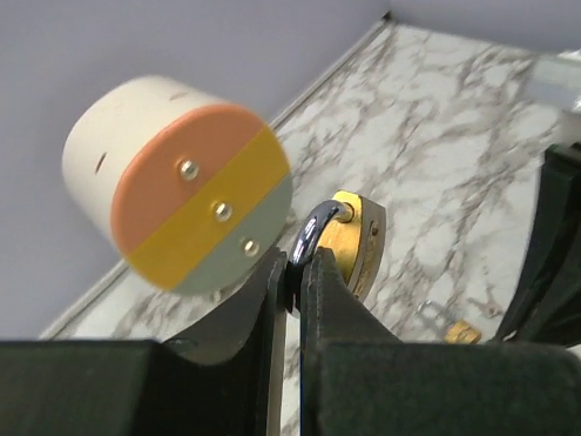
**Looking at this photo, what's the depth of the spot at pixel (46, 307)? I need it in cm.**
72.6 centimetres.

**The spot at pixel (494, 6) is how far from the camera? I need it in cm.**
75.0 centimetres.

**How much more remote from the camera is the spot at pixel (440, 4) than the spot at pixel (277, 263)? I need it in cm.**
70.8 centimetres.

**Pick the farther one: the spot at pixel (263, 4) or the spot at pixel (186, 139).**
The spot at pixel (263, 4).

**From this vantage point, how far off is the spot at pixel (236, 39)? I need it in cm.**
74.0 centimetres.

**How far is the spot at pixel (186, 139) from the spot at pixel (494, 6)? I need it in cm.**
59.8 centimetres.

